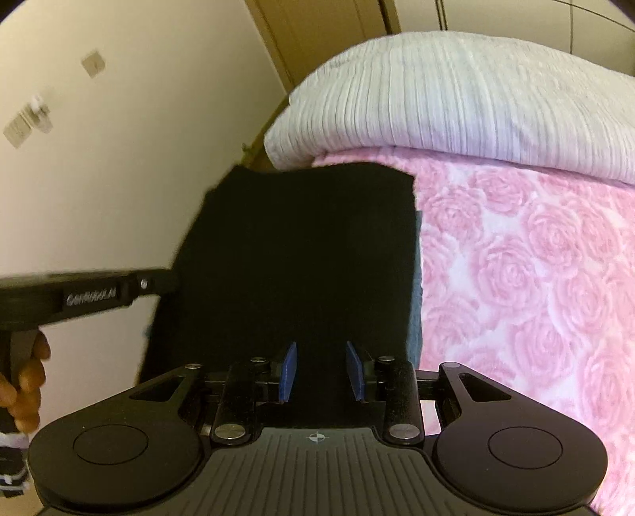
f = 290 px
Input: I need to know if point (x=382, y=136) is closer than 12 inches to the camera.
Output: no
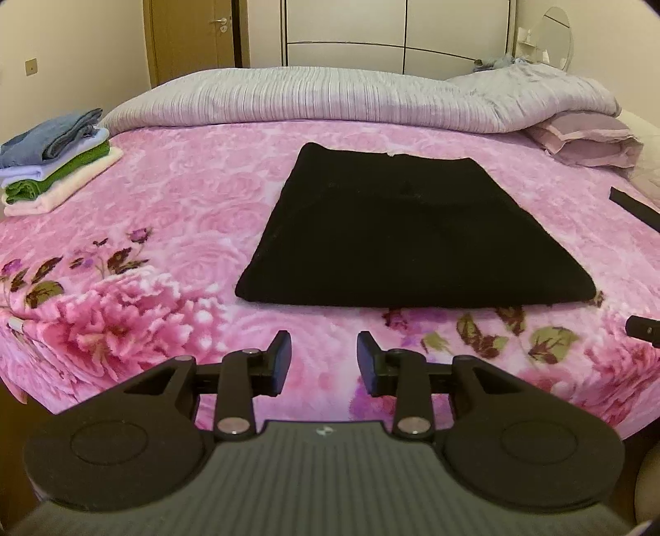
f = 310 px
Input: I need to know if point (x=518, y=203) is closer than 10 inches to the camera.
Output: no
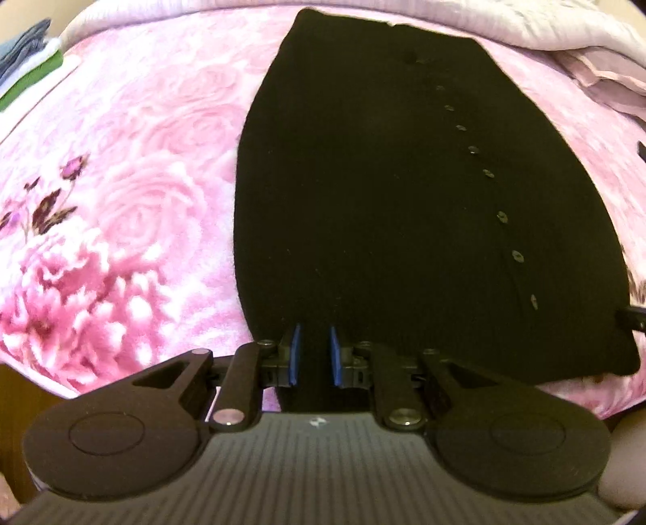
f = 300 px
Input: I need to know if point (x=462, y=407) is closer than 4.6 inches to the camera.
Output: yes
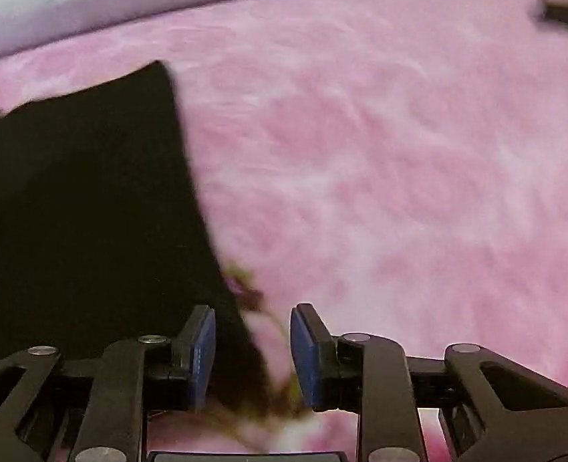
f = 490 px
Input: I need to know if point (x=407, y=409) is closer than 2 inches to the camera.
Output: no
